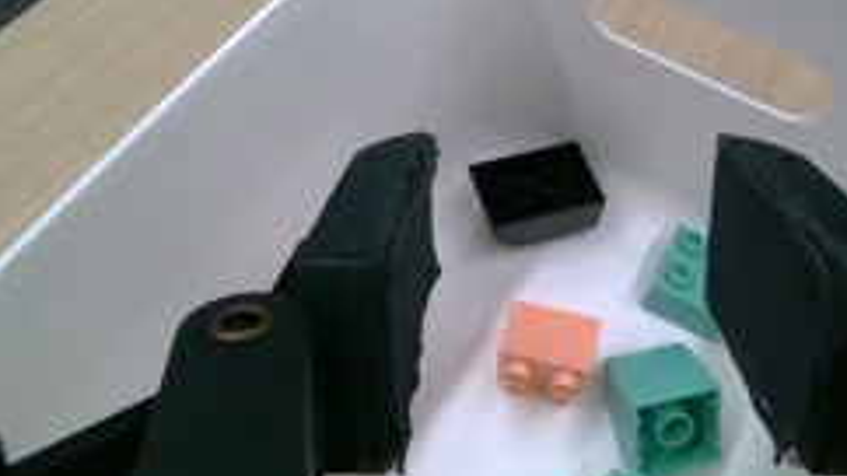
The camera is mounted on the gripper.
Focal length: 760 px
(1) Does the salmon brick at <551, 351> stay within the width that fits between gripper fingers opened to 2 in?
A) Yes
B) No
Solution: A
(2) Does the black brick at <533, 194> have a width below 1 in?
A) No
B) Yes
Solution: A
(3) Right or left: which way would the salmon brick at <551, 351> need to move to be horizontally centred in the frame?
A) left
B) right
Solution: A
